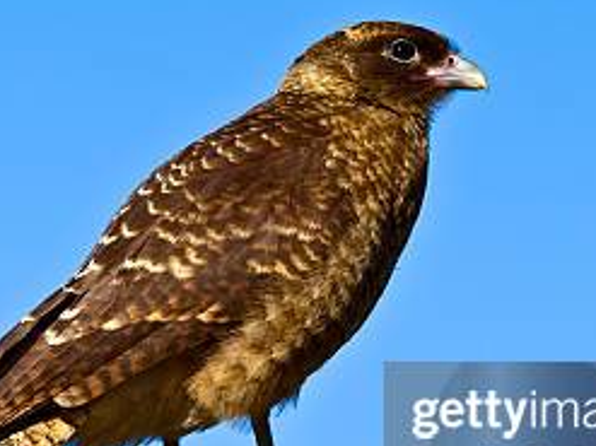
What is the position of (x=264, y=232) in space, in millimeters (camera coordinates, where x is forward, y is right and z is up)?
(6297, -104, -30)

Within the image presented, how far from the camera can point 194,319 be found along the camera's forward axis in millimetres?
6060

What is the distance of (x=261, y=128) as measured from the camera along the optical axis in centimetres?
679

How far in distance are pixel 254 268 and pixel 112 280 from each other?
0.43 metres

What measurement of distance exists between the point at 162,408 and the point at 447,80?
1974 millimetres

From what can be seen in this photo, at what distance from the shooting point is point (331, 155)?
672cm

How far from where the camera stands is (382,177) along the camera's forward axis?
684cm

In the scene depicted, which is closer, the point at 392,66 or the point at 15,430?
the point at 15,430

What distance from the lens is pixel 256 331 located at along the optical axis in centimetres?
621

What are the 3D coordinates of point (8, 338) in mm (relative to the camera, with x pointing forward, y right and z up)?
(5948, -845, -338)

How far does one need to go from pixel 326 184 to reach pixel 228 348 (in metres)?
0.72

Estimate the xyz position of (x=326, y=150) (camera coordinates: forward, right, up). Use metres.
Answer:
(6.73, 0.10, 0.24)

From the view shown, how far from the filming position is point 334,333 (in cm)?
647

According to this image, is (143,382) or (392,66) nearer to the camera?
(143,382)

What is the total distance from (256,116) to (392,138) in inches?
19.1

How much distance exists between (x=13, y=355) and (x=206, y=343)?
0.59 m

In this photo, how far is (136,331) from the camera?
5.96 metres

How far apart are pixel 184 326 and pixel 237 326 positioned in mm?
210

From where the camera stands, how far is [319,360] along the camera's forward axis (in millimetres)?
6499

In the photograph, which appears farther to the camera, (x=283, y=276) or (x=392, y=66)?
(x=392, y=66)

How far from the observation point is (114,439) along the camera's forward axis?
6.21m
